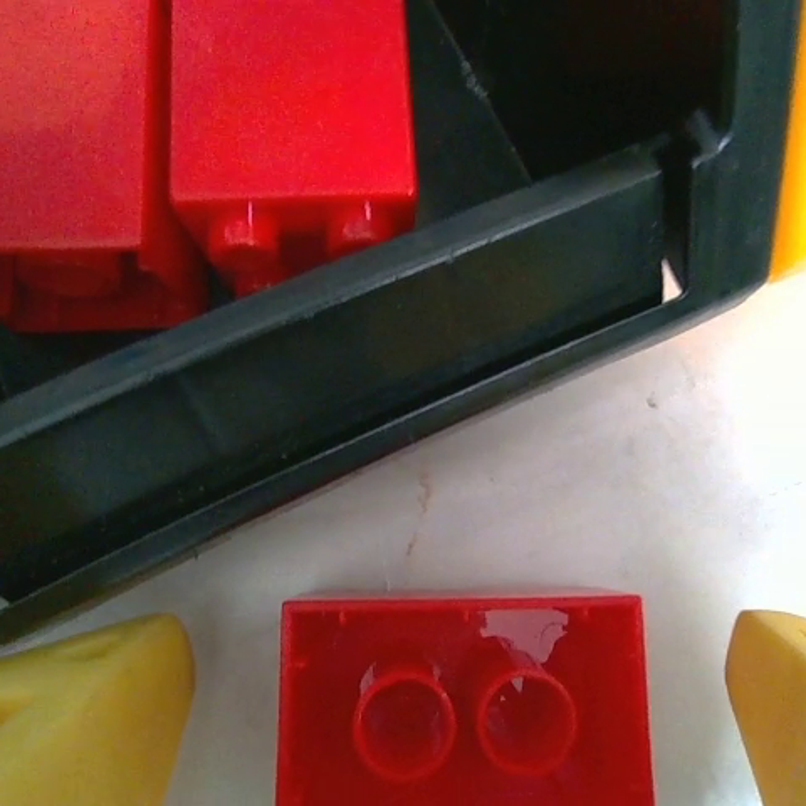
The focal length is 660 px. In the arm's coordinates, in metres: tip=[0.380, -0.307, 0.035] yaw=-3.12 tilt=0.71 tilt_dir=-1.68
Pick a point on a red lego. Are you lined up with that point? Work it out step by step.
Red lego: pixel (464, 697)
Spot straight below the gripper: (458, 647)
Gap right in the picture ≈ 0.000 m
Gap up in the picture ≈ -0.005 m
Picture right, in the arm's axes = (cos(yaw), sin(yaw)) = (cos(-3.12), sin(-3.12)) = (-1.000, -0.022)
Picture up, in the arm's axes = (-sin(yaw), cos(yaw)) = (0.022, -1.000)
Move = gap right × picture right + gap up × picture up = 0.000 × (-1.000, -0.022) + (-0.005) × (0.022, -1.000) = (0.000, 0.005) m
New position = tip + move = (0.380, -0.307) + (0.000, 0.005) = (0.380, -0.302) m
Length of the move = √(0.000² + 0.005²) = 0.005 m
Lined up (within 0.02 m)? 0.005 < 0.02, so yes
